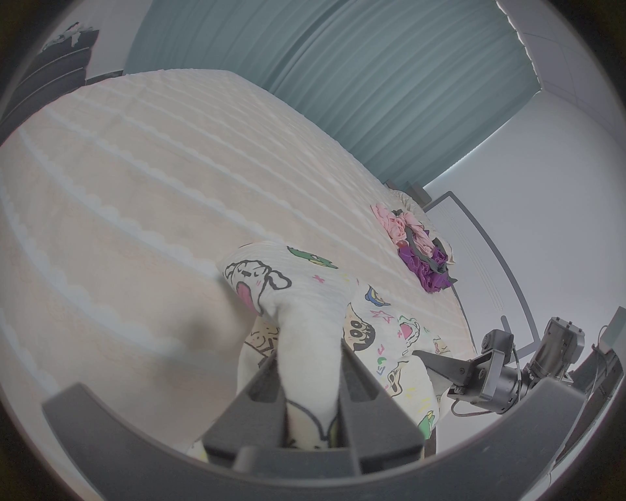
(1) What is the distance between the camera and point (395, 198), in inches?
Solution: 49.0 inches.
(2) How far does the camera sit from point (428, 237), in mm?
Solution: 608 millimeters.
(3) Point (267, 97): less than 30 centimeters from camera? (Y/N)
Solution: N.
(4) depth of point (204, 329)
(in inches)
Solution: 4.5 inches.
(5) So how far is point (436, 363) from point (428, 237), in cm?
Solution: 61.8 centimeters.
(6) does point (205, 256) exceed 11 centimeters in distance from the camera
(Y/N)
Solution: Y.
